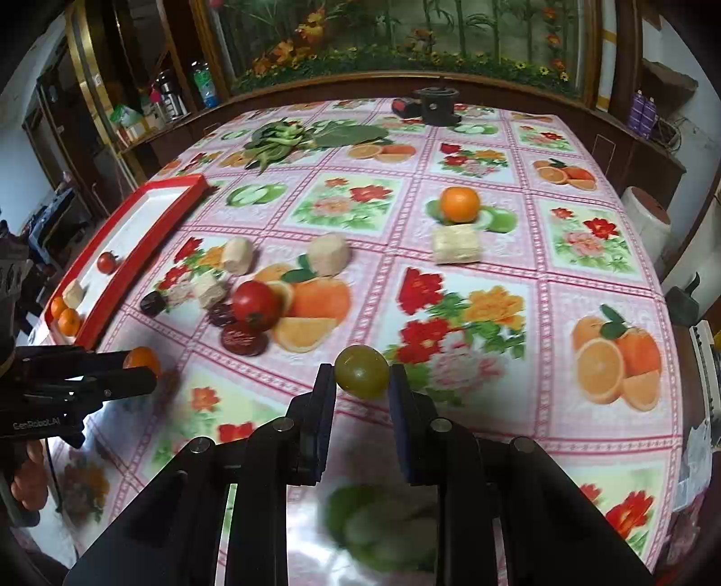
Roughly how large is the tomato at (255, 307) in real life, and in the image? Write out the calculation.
True span ~ 3.5 cm
Edges: (236, 288), (273, 325)
Span in pixels = sqrt((273 - 236)**2 + (325 - 288)**2) = 52 px
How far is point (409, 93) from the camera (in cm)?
91.4
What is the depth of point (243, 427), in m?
0.147
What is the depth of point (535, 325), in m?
0.156
